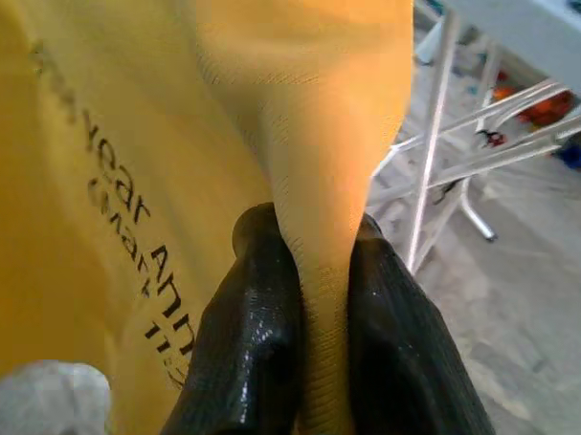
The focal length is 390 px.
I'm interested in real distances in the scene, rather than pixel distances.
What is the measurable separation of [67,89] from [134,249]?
102 millimetres

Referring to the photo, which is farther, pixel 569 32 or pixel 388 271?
pixel 569 32

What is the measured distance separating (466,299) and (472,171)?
18.11 inches

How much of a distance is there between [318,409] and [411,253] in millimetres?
795

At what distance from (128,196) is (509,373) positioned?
40.65 inches

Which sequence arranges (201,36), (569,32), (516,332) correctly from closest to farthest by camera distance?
(201,36), (569,32), (516,332)

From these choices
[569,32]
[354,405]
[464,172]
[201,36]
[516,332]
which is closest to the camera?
[354,405]

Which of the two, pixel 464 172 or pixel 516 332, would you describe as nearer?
pixel 464 172

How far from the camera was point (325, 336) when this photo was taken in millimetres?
64

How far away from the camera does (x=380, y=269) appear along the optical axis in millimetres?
63

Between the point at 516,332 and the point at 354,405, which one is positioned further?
the point at 516,332

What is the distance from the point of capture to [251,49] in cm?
8.5

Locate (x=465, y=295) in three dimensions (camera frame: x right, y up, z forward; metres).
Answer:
(0.457, -0.206, 1.013)

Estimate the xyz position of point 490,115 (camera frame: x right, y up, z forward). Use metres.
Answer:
(0.465, 0.238, 0.901)

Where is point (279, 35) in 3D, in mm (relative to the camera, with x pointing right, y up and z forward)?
(-2, 40, 85)

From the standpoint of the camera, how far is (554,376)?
38.09 inches

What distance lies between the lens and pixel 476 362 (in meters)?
0.92

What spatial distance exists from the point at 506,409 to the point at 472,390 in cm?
103.0

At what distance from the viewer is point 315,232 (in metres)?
0.07

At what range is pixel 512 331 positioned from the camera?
1.00 meters

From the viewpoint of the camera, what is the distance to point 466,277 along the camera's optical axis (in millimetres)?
1049

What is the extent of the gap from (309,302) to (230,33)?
6.3 centimetres

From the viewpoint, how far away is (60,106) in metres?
0.22
